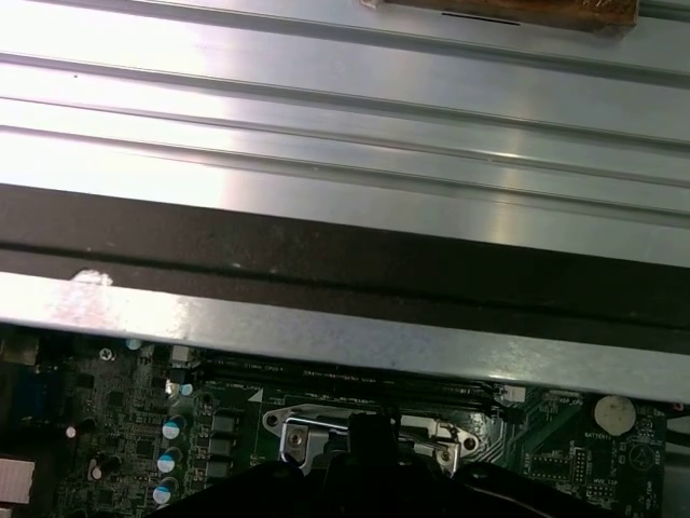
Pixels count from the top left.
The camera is 0.229 meters above the table.
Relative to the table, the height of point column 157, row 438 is 0.023 meters.
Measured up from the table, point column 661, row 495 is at 0.025 meters.
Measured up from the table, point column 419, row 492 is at 0.131 meters.
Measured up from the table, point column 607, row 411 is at 0.030 meters.
